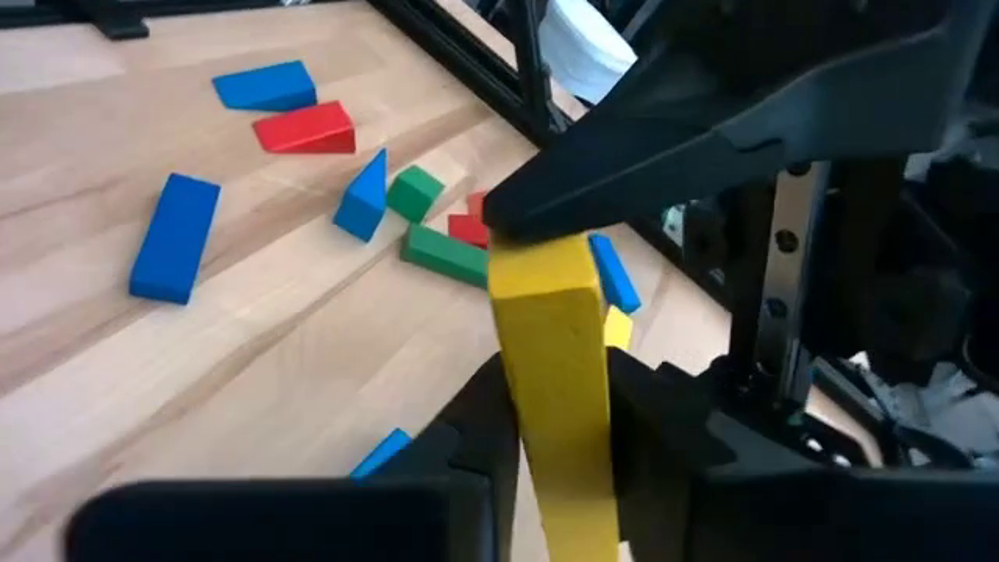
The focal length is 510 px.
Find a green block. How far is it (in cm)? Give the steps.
Location: (417, 188)
Endpoints: (394, 180), (431, 205)
Size in the image = √((431 − 394)² + (205 − 180)²) = 45 px
True size ≈ 3.0 cm
Distance = focal length × true size ÷ size in the image = 510 × 3.0 ÷ 45 = 34.0 cm
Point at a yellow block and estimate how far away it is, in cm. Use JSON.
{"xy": [547, 298], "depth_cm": 7.0}
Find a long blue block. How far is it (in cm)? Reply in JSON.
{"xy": [615, 281], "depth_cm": 42.6}
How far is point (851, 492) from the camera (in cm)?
3.7
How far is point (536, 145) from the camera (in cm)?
52.8
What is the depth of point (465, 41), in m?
0.543
